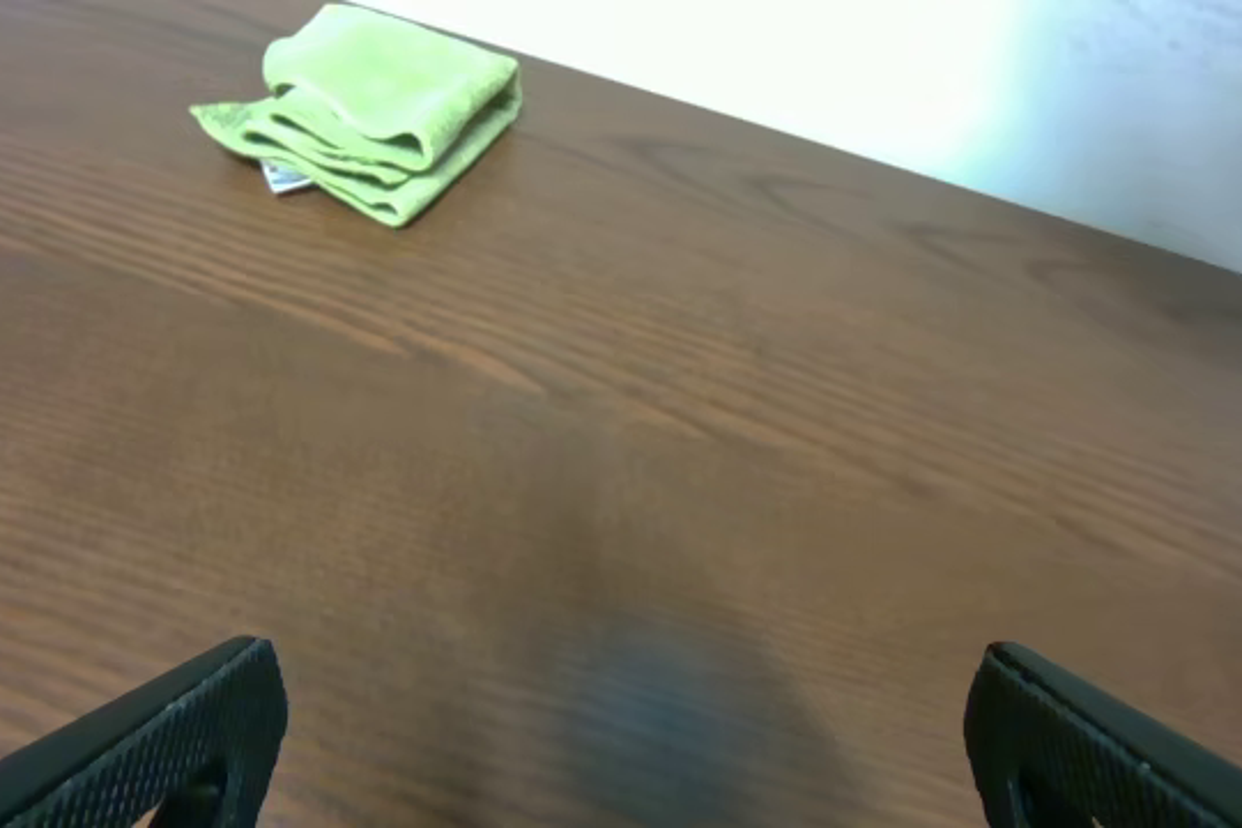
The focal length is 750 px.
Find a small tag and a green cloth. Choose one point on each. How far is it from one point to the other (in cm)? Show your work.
Small tag: at (284, 180), depth ≈ 36.5 cm
Green cloth: at (392, 104), depth ≈ 38.8 cm
Gap in the image plane ≈ 6.6 cm
Depth gap = 38.8 − 36.5 = 2.3 cm
Total distance = √(gap in the image plane² + depth gap²) = √(6.6² + 2.3²) = 7.0 cm
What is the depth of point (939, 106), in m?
0.561
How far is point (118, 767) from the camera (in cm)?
6.6
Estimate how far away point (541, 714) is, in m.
0.225
